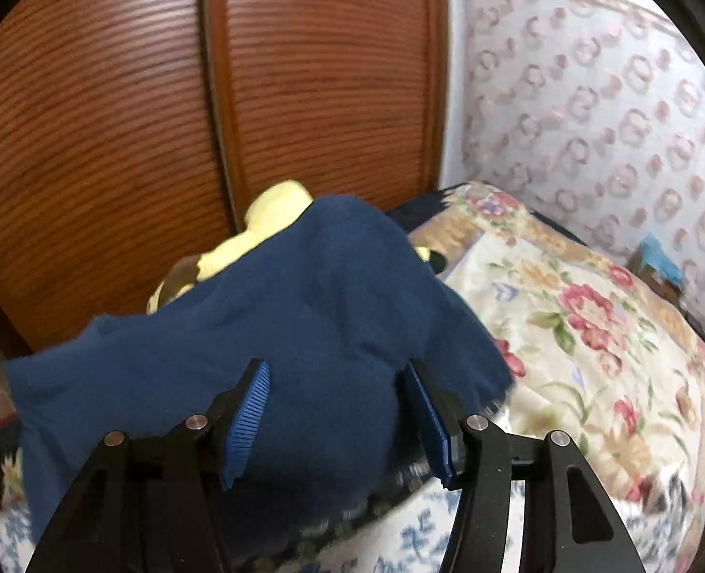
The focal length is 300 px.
the blue garment at pixel (257,345) distance from viewpoint:
12.7 cm
the floral quilt at pixel (575,316) depth (from camera):
61.5 cm
pixel (145,177)/the plush toy at pixel (267,220) farther from lens:
Pixel (145,177)
pixel (254,262) z distance from camera:
16.4 cm
